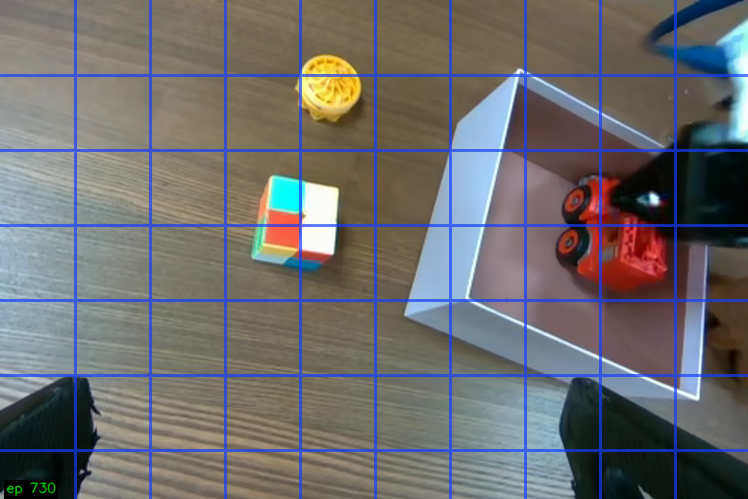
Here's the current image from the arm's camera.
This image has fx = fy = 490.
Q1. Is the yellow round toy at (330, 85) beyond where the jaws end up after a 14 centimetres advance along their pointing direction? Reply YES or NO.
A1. YES.

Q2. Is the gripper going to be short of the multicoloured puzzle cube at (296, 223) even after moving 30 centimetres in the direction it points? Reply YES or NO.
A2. NO.

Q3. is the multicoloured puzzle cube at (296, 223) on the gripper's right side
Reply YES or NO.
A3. NO.

